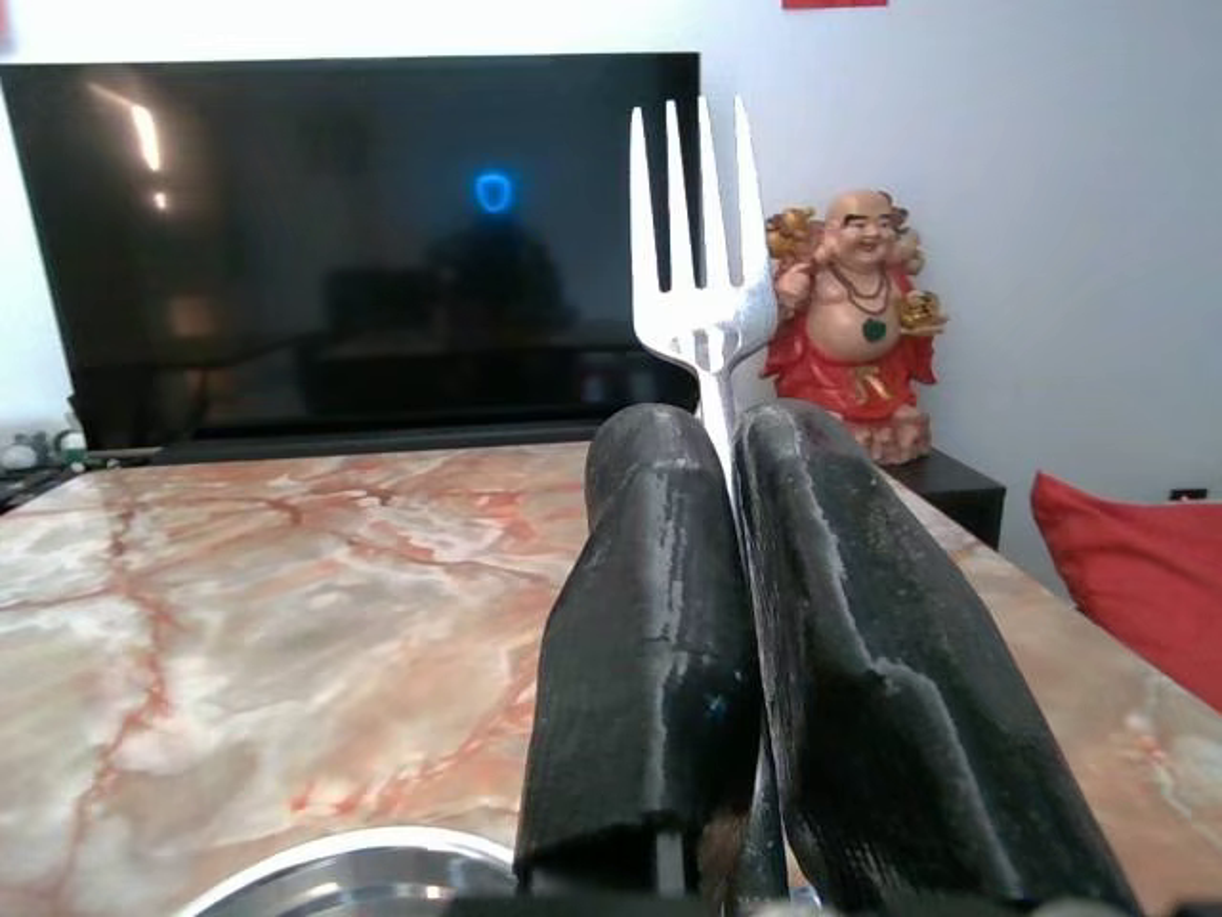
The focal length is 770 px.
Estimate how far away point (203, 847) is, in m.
0.332
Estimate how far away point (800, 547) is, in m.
0.068
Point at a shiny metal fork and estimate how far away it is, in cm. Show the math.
Location: (707, 329)
Opposite edges: (633, 300), (770, 286)
Span in the image = sqrt((770 - 633)**2 + (300 - 286)**2) = 138 px
Real span ~ 2.3 cm
Distance from the camera = focal length * real span / span in the image = 770 * 2.3 / 138 = 12.8 cm
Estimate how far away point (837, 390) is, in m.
1.330
